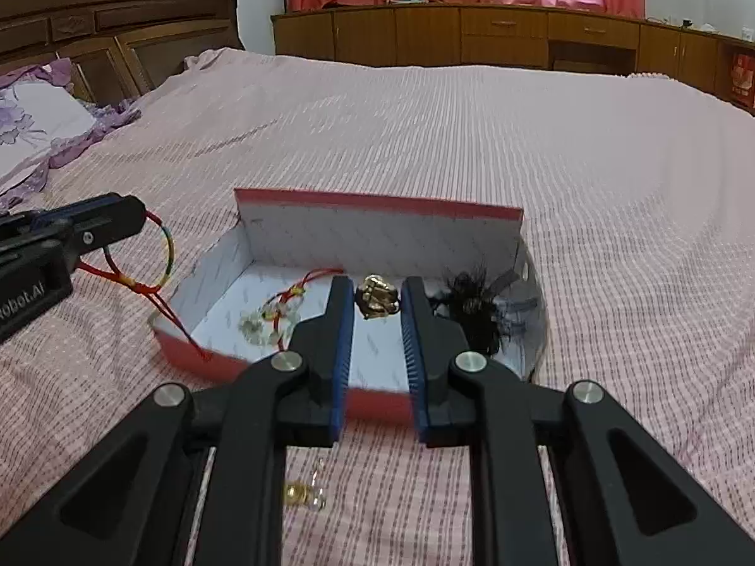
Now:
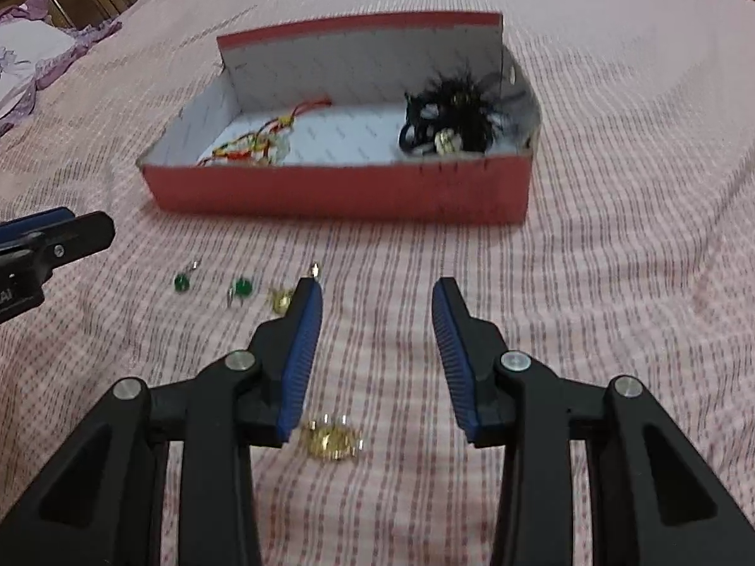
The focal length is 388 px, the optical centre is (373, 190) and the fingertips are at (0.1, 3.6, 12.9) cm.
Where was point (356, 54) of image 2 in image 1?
[372, 230]
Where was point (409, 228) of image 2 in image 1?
[410, 434]
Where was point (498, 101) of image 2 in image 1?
[509, 305]
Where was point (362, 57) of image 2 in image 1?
[379, 234]
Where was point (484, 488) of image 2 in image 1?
out of view
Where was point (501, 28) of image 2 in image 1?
[520, 222]
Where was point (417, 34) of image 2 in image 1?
[436, 220]
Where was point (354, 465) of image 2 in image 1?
out of view
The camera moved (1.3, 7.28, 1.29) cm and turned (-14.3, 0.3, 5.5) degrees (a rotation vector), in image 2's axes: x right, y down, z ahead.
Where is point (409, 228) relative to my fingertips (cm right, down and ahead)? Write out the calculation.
Same point in image 1: (410, 434)
Lens distortion: too large to triangulate
Depth by eye ≈ 22.8 cm
Right of the camera = (x - centre x) · depth / focal length = (409 - 373) · 22.8 / 388 = 2.1 cm
Down from the camera = (y - centre y) · depth / focal length = (228 - 190) · 22.8 / 388 = 2.2 cm
From the fingertips = (right, down, depth) - fingertips = (2.1, 2.2, 22.8) - (0.1, 3.6, 12.9) = (2.0, -1.4, 9.9) cm
Would the fingertips close on that exact spot? no
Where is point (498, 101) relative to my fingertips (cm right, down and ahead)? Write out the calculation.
Same point in image 1: (509, 305)
Lens distortion: too large to triangulate
Depth by eye ≈ 26.3 cm
Right of the camera ≈ 9.0 cm
Down from the camera ≈ -6.4 cm
From the fingertips = (right, down, depth) - fingertips = (9.0, -6.4, 26.3) - (0.1, 3.6, 12.9) = (8.9, -10.0, 13.4) cm
Would the fingertips close on that exact spot? no
